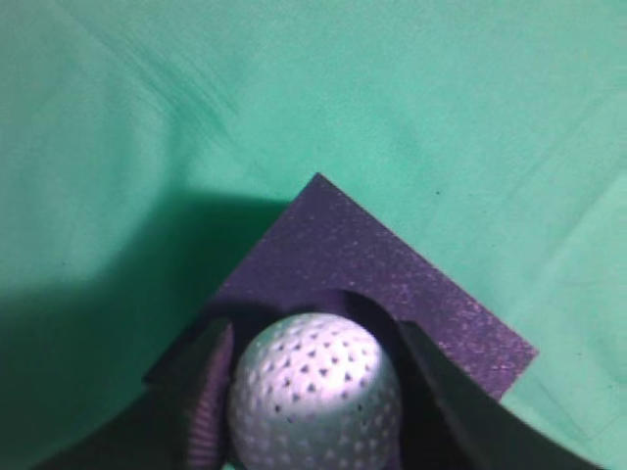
farther object (the ball at [315, 394] | pixel [365, 84]): pixel [365, 84]
estimated depth of the round groove at [358, 304] (mm): 140
pixel [391, 235] z-depth (mm): 144
nearer item, pixel [480, 16] vs pixel [152, 446]: pixel [152, 446]
pixel [170, 38] range from camera (mm): 249
depth of pixel [313, 84] (mm): 236
pixel [244, 87] observed depth (mm): 241
